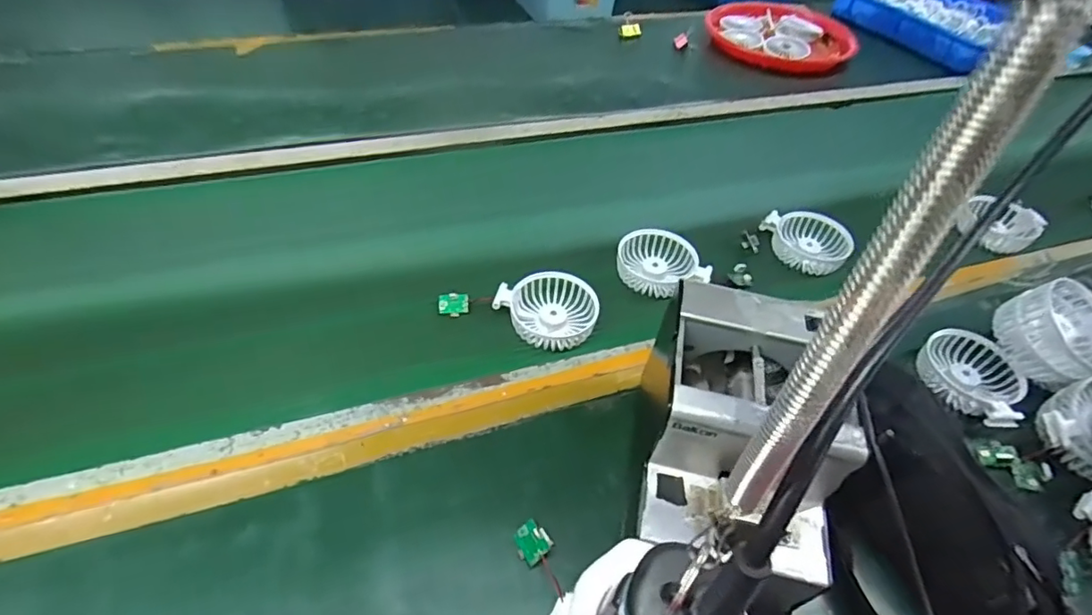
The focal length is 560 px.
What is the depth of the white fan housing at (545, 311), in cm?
58.6
